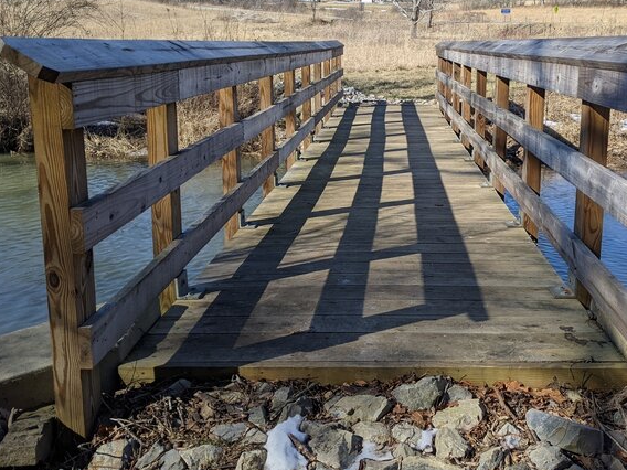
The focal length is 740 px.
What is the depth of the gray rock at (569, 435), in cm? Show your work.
Edges: (525, 420), (603, 447)
Actual size ≈ 27.7 cm
Size in the image = sqrt((603 - 525)^2 + (447 - 420)^2) = 83 px
Distance = focal length * actual size / size in the image = 740 * 27.7 / 83 = 247.0 cm
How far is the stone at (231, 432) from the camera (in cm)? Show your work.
Edges: (210, 434), (247, 431)
Actual size ≈ 13.0 cm
Size in the image = sqrt((247 - 210)^2 + (434 - 431)^2) = 37 px
Distance = focal length * actual size / size in the image = 740 * 13.0 / 37 = 260.0 cm
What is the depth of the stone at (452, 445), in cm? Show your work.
Edges: (434, 446), (470, 446)
Actual size ≈ 12.1 cm
Size in the image = 470 - 434 = 36 px
Distance = focal length * actual size / size in the image = 740 * 12.1 / 36 = 248.7 cm
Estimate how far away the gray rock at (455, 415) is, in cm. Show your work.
Edges: (435, 427), (482, 405)
Actual size ≈ 18.6 cm
Size in the image = sqrt((482 - 435)^2 + (427 - 405)^2) = 52 px
Distance = focal length * actual size / size in the image = 740 * 18.6 / 52 = 264.7 cm
